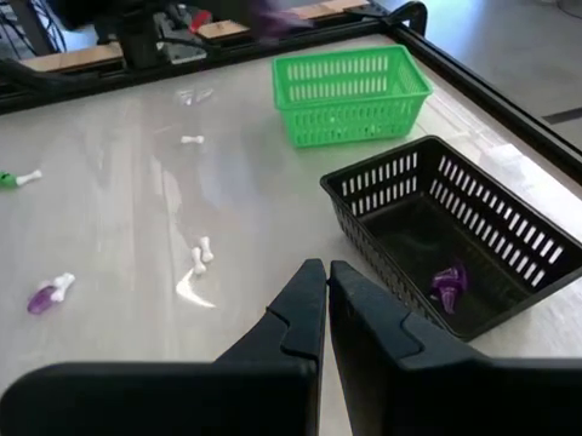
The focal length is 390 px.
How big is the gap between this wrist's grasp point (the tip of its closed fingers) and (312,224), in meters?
0.232

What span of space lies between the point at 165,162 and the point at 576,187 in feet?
1.303

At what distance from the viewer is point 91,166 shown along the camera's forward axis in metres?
0.426

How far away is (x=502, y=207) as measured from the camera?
0.909 ft

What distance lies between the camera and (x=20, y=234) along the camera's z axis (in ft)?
1.184

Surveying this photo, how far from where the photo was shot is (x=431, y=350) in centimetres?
6.1

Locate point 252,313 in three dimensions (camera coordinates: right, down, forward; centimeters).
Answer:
(-2.7, 6.8, 28.5)

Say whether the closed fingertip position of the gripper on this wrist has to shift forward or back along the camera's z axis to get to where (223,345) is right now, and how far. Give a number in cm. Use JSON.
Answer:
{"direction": "forward", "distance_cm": 16.0}

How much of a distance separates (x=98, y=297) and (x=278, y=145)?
228 mm

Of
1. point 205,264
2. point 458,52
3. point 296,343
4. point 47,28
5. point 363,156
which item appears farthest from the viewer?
point 458,52

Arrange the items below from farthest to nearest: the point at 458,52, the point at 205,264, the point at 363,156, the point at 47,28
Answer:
the point at 458,52
the point at 47,28
the point at 363,156
the point at 205,264

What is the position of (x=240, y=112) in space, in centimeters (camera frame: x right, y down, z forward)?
(-6.1, -12.9, 47.9)

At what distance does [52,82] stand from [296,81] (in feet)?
1.091

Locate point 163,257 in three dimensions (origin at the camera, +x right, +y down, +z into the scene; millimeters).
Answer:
(-106, 33, 328)

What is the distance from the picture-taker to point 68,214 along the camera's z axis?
0.374 meters

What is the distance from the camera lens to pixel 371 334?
0.068 metres

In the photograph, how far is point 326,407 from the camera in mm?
236

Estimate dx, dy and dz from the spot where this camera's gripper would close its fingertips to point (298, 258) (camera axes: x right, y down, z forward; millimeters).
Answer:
(-6, 15, 206)

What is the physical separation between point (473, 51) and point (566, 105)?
2.296 ft

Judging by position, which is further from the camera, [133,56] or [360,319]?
[133,56]

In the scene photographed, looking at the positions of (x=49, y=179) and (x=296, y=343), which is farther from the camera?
(x=49, y=179)

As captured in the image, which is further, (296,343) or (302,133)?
(302,133)

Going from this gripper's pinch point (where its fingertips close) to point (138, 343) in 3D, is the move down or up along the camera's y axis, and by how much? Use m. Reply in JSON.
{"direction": "down", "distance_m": 0.070}

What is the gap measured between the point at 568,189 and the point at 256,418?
1.316ft

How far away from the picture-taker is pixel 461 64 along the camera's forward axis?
485 mm

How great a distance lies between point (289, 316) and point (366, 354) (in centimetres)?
1.6

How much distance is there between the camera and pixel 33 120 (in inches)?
19.99
